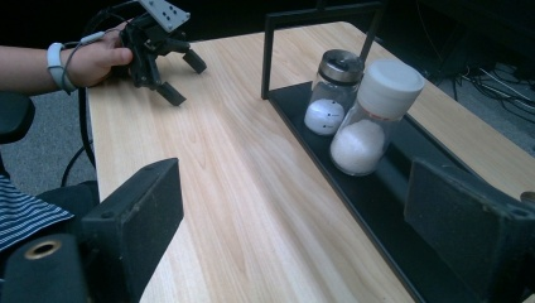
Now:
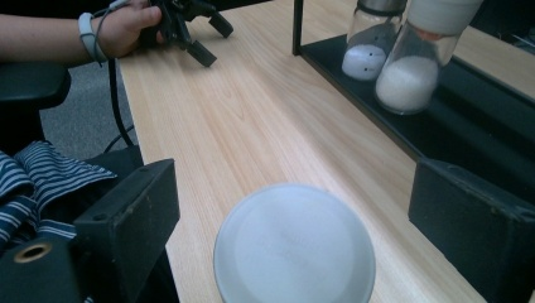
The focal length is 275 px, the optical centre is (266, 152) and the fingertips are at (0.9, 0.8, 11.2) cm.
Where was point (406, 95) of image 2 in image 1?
[355, 161]
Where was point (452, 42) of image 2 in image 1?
[394, 122]
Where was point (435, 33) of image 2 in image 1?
[379, 116]
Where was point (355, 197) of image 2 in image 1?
[298, 259]
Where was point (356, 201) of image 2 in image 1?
[299, 263]
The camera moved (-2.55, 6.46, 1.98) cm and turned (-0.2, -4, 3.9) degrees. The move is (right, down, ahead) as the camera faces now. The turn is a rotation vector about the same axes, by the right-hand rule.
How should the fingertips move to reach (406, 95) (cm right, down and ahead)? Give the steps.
Match in image 1: (355, 161)
Lens distortion: small
Without the rotation = (355, 161) rotated by (0.2, 4, -3.9) degrees = (377, 153)
Parallax in y = 153 - 95 = 58 px
Pixels from centre = 153 - 152 = 1 px
Depth = (focal length · move down - pixels from centre · move ahead) / parallax = (275 · 6.46 - 1 · 1.98) / 58 = (1776.5 - 1.98) / 58 = 1774.52 / 58 = 30.6 cm
Right of the camera ≈ 15.7 cm
Down from the camera ≈ -6.5 cm
Offset = (right, down, depth) - fingertips = (15.7, -6.5, 30.6) - (0.9, 0.8, 11.2) = (14.8, -7.3, 19.4) cm
Between the fingers? no
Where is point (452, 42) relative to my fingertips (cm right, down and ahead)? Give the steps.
Match in image 1: (394, 122)
Lens distortion: small
Without the rotation = (394, 122) rotated by (0.2, 4, -3.9) degrees = (416, 110)
Parallax in y = 110 - 42 = 68 px
Pixels from centre = 110 - 152 = -42 px
Depth = (focal length · move down - pixels from centre · move ahead) / parallax = (275 · 6.46 - (-42) · 1.98) / 68 = (1776.5 - (-83.16)) / 68 = 1859.66 / 68 = 27.3 cm
Right of the camera ≈ 18.6 cm
Down from the camera ≈ -11.1 cm
Offset = (right, down, depth) - fingertips = (18.6, -11.1, 27.3) - (0.9, 0.8, 11.2) = (17.7, -11.9, 16.1) cm
Between the fingers? no
